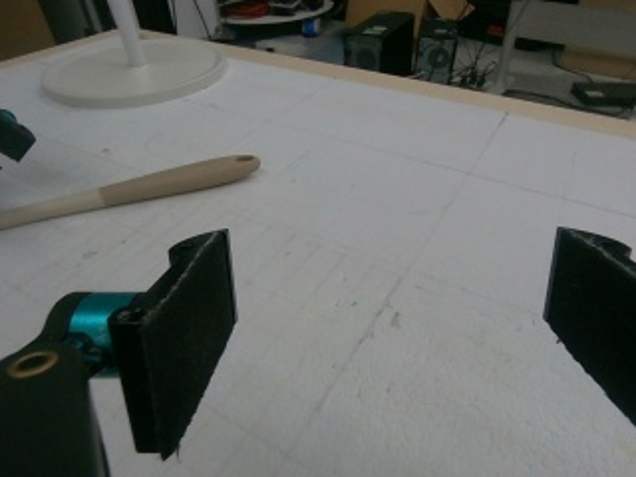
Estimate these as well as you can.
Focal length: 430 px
Query: Please report the distance between the lens and point (583, 436).
Result: around 180 mm
Query: How far from the spatula handle at (152, 183) is point (583, 436)?
Result: around 307 mm
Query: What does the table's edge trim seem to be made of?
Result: Light-coloured wood.
Query: Given point (22, 62) and the spatula handle at (152, 183), return the one closer to the camera.
Result: the spatula handle at (152, 183)
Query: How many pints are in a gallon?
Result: There are 8 pints in a gallon.
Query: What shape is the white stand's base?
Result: A flat, round disc.
Query: Which is further off, point (340, 384) or point (483, 34)?
Result: point (483, 34)
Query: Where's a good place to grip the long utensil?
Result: Around the middle of its handle.
